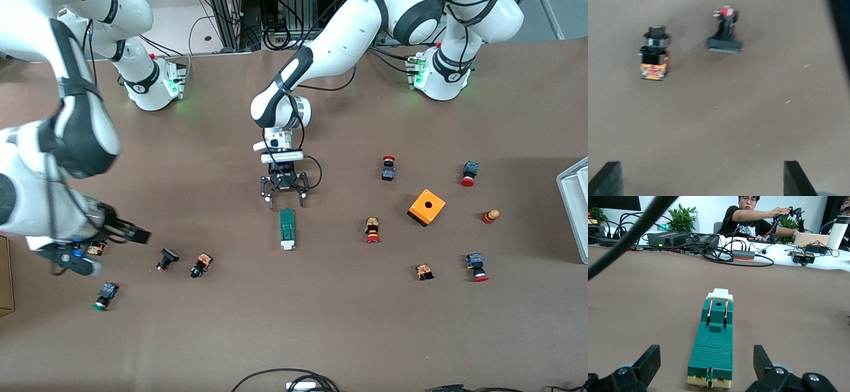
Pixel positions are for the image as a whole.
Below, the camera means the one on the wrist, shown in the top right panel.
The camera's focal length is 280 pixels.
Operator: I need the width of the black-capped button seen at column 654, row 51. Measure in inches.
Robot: 1.7 in
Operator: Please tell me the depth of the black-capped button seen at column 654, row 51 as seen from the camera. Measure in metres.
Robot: 0.399 m
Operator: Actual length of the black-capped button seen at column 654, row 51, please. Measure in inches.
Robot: 3.1 in
